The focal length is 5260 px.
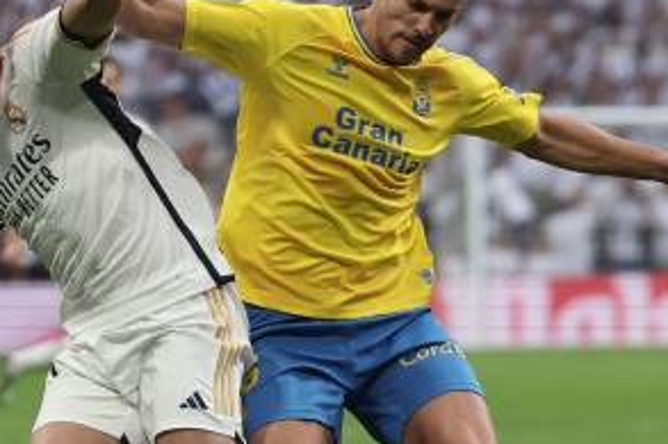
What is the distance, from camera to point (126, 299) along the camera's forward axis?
13827 millimetres

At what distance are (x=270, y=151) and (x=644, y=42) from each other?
5583cm

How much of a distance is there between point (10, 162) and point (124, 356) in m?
0.61

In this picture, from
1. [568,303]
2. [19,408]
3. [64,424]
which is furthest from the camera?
[568,303]

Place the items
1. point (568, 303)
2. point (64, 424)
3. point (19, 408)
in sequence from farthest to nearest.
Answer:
point (568, 303) → point (19, 408) → point (64, 424)

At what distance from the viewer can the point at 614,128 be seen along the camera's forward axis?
63.2m

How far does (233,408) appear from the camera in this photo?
13.7m

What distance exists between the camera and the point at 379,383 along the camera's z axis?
47.3 feet

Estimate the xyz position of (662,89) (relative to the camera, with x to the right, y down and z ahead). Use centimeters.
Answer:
(432, -174, 6932)

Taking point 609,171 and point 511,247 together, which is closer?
point 609,171

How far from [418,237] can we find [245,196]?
0.62m

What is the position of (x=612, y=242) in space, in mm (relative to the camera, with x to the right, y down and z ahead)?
(3139, 232, 59418)

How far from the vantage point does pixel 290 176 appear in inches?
569

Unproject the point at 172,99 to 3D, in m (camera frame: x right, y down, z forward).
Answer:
(-1.78, -1.35, 57.73)

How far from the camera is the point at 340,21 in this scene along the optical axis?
14.5 m

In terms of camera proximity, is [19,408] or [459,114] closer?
[459,114]

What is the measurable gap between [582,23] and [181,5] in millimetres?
57280

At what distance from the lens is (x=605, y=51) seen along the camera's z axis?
6994 cm

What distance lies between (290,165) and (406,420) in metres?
0.80

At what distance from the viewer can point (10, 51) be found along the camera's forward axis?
13.8m

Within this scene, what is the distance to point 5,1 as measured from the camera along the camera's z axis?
226 ft

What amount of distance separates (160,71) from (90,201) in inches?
2054

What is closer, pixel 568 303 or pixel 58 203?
pixel 58 203
